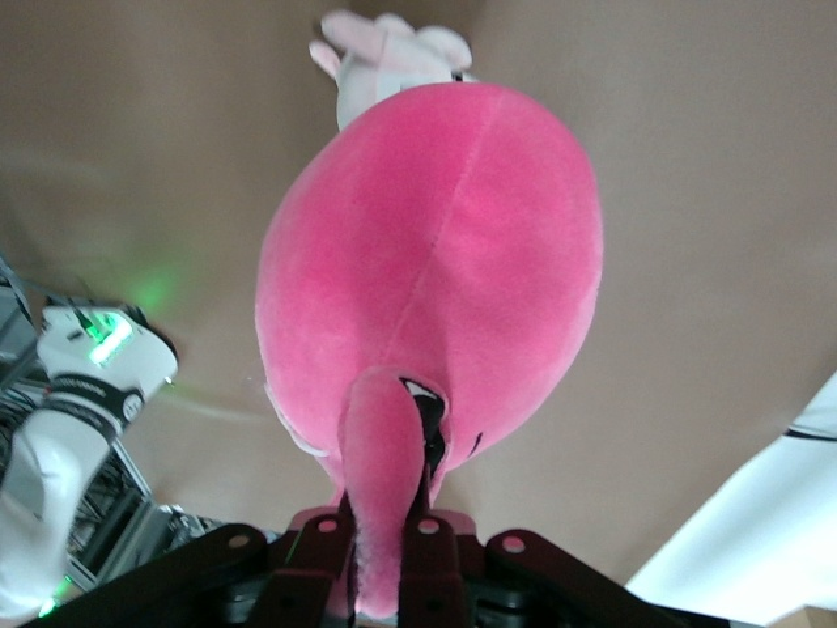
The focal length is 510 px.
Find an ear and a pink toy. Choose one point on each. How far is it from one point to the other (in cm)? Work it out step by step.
Ear: pixel (440, 38), depth: about 43.1 cm
Pink toy: pixel (432, 268), depth: about 16.1 cm
Difference in the image plane: about 22.4 cm
Depth difference = 43.1 - 16.1 = 27.0 cm
Distance = sqrt(difference in the image plane^2 + depth difference^2) = sqrt(22.4^2 + 27.0^2) = 35.1 cm
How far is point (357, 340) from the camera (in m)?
0.157
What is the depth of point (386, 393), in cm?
13.8
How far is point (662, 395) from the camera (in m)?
0.724
